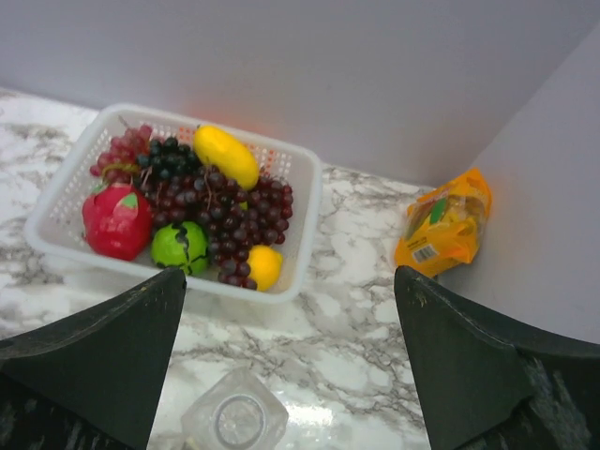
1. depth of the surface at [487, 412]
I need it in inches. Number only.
3.0
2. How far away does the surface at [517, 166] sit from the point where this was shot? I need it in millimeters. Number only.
524
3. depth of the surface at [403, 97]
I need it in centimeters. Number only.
56.4
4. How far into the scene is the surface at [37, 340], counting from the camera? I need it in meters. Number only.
0.079
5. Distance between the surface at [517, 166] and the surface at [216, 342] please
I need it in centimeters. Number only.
49.7
